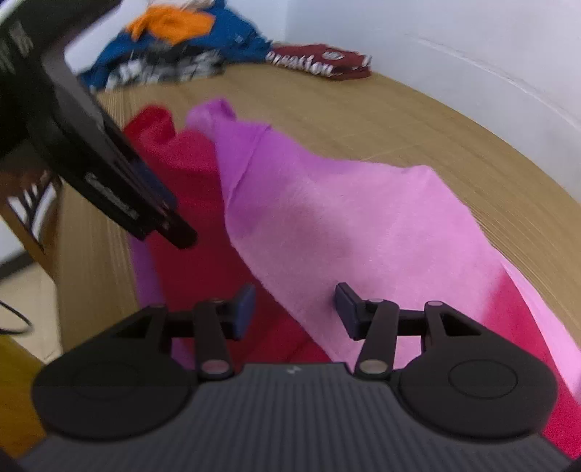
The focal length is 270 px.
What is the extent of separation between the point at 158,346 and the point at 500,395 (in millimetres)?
91

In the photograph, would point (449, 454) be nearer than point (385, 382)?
Yes

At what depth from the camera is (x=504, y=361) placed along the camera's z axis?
2.09 inches

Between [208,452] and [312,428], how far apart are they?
0.066ft

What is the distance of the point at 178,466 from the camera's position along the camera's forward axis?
0.03 metres

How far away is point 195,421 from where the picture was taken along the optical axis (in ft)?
0.14

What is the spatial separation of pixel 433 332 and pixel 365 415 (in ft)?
0.14

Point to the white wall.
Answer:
(436,44)

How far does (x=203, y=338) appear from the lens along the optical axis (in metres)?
0.07

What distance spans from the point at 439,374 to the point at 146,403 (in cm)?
6.9

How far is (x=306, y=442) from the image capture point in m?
0.04

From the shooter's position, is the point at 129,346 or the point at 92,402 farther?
the point at 129,346

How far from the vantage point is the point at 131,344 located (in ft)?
0.21

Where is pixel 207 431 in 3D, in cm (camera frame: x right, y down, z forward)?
(-1.7, 3.4, 4.1)

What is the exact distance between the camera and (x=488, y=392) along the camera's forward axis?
45 millimetres

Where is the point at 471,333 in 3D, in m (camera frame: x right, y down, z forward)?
(0.061, 0.029, 0.077)

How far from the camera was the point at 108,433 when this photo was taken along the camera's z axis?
0.04 meters
